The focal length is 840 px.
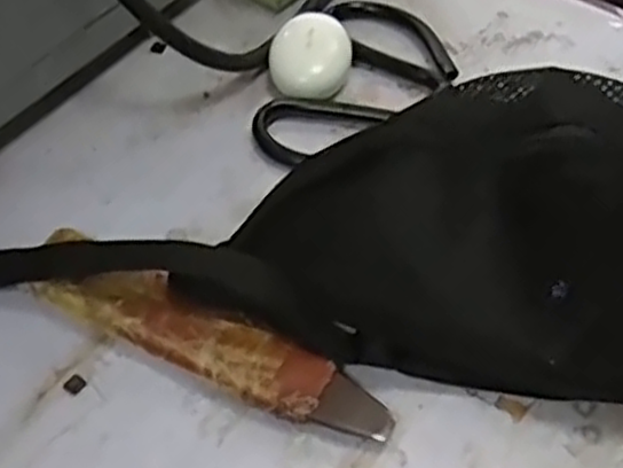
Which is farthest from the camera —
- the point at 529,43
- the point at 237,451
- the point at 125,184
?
the point at 529,43

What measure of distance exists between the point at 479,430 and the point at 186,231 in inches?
6.90

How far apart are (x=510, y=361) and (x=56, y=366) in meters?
0.202

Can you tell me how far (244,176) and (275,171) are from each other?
0.017 meters

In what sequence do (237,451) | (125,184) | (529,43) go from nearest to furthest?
1. (237,451)
2. (125,184)
3. (529,43)

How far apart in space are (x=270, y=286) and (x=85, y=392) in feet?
0.314

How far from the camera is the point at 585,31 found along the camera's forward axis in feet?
1.741

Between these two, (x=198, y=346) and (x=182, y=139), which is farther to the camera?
(x=182, y=139)

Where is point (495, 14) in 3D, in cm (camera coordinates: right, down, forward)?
(11.9, -14.2, 54.7)

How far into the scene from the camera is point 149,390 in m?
0.371

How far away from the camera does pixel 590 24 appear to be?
53.4 centimetres

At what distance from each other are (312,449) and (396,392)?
0.046 meters

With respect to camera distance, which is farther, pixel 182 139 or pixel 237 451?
pixel 182 139

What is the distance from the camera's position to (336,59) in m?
0.493

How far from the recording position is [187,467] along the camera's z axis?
34.9cm

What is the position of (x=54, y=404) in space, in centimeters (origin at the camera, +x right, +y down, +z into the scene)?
(-11.4, 7.5, 36.7)

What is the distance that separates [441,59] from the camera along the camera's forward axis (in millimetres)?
505

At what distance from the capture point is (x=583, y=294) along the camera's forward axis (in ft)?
1.144

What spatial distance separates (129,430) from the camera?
0.359 metres

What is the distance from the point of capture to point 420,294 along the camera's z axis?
1.204ft

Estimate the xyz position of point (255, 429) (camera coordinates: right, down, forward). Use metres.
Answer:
(-0.024, 0.084, 0.359)

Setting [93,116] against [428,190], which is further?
[93,116]
